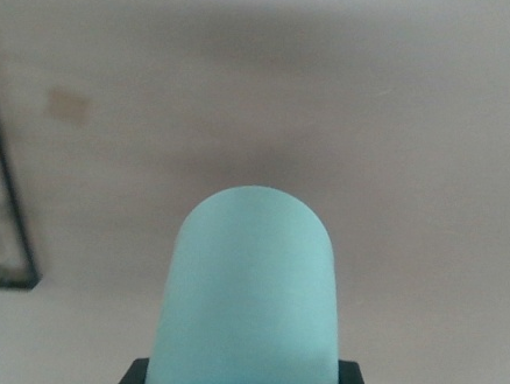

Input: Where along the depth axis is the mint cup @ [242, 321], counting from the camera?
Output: 12.2 centimeters
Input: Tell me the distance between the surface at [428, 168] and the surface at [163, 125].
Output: 21.1 centimeters
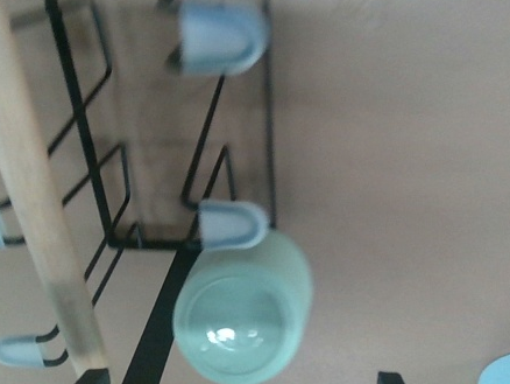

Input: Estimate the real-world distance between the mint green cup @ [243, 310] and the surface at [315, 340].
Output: 22.3 centimeters
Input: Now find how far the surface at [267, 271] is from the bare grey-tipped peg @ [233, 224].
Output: 4.3 centimeters
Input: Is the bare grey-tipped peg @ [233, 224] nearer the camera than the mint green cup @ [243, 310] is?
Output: Yes
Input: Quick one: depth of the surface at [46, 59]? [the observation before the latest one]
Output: 33.5 centimeters
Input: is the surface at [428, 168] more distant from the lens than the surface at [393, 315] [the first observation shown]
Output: No
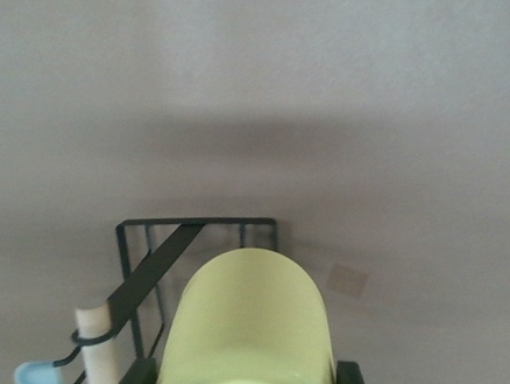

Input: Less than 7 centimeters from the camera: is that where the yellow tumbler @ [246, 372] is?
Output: No
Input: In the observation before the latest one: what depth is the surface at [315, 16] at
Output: 27.1 centimeters
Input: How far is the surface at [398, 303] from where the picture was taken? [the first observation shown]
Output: 41.8 centimeters
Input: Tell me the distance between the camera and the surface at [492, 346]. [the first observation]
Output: 43.7 centimeters
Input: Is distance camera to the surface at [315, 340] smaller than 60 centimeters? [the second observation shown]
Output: Yes
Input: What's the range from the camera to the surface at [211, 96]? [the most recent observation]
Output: 34.2 centimeters
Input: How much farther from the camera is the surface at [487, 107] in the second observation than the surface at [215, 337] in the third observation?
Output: 14.6 centimeters
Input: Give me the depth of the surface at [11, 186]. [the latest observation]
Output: 38.7 centimeters
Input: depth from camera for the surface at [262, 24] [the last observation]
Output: 32.5 centimeters
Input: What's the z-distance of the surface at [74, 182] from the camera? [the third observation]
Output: 37.7 centimeters
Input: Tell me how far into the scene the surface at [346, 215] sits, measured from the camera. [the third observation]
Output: 34.7 centimeters
